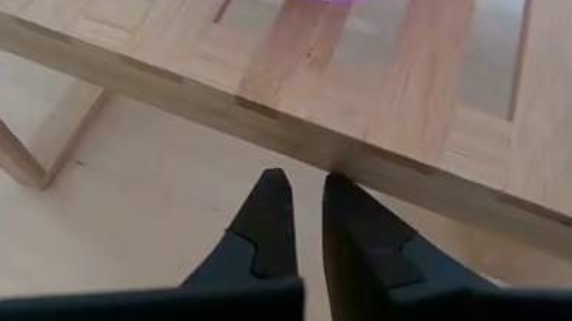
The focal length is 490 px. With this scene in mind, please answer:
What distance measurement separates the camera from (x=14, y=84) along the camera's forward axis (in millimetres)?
295

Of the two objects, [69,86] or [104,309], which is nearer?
[104,309]

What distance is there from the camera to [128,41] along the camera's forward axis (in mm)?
105

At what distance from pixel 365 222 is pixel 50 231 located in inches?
8.99

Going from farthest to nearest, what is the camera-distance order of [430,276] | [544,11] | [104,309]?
[544,11]
[430,276]
[104,309]

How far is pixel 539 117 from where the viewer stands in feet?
0.34

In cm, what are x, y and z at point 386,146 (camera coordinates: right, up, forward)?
(2.0, 0.3, 9.8)

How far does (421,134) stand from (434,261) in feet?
0.13

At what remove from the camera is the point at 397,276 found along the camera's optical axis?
0.206ft

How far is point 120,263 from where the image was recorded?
0.25 m

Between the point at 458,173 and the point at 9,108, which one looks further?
the point at 9,108

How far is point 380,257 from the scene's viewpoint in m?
0.07

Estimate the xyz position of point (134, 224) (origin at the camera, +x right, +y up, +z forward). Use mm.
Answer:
(-82, -34, 262)

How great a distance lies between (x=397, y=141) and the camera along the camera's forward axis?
3.89 inches

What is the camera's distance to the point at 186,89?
0.348 ft

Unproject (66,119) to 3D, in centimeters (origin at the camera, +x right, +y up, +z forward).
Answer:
(-13.2, 2.5, 28.6)

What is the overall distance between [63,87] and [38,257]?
0.349ft

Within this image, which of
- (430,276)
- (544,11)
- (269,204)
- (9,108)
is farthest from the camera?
(9,108)

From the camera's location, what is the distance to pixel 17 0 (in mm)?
110

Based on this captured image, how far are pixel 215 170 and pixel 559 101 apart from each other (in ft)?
0.65

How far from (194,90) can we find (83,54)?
3.0 cm

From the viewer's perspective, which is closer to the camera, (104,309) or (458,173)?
(104,309)
